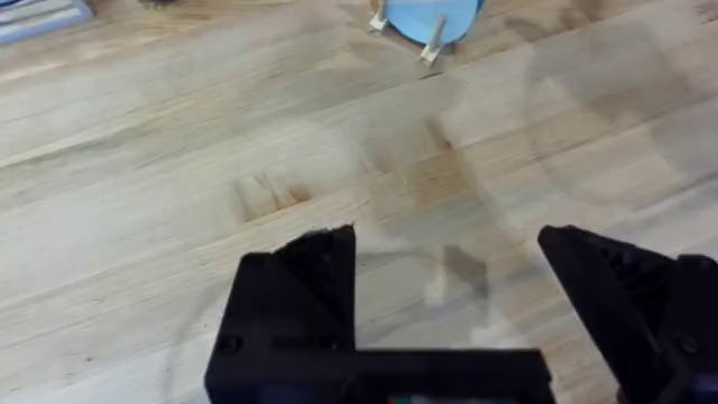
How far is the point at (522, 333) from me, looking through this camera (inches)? Approx. 16.5 inches.
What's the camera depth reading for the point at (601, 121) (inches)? Approx. 18.6 inches.
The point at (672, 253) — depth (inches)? Approx. 17.6 inches.
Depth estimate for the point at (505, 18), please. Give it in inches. Approx. 19.3 inches.
